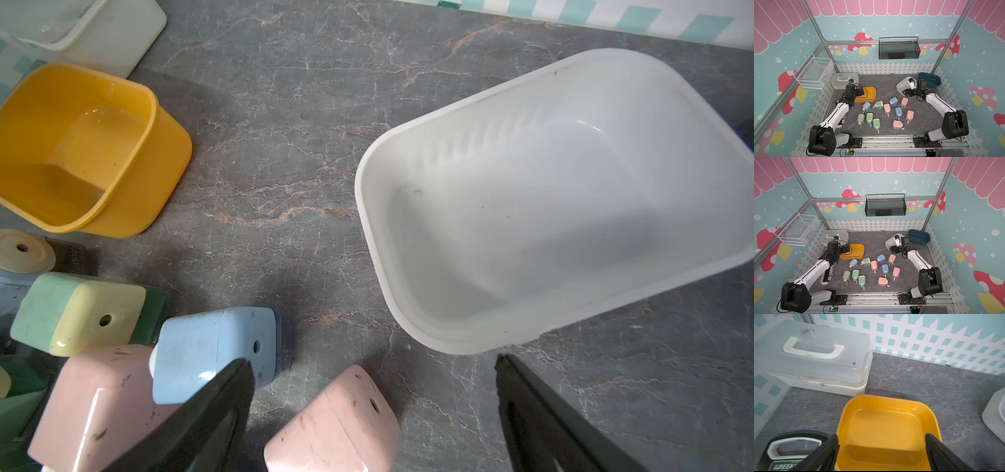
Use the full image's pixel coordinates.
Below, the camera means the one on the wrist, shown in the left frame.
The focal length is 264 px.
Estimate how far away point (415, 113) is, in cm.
29.4
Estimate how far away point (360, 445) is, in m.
0.145
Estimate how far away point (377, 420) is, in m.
0.155
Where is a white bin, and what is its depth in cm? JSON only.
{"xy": [365, 196], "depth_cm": 20.8}
